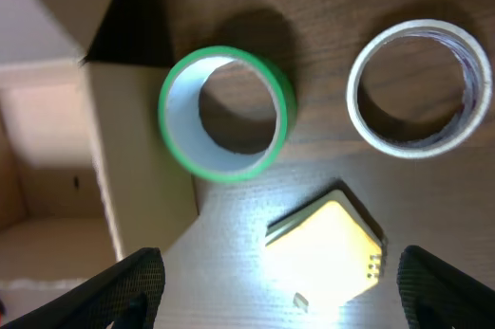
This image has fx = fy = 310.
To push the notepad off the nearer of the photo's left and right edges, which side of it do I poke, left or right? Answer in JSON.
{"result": "left"}

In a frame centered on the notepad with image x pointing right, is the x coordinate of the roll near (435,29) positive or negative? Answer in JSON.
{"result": "positive"}

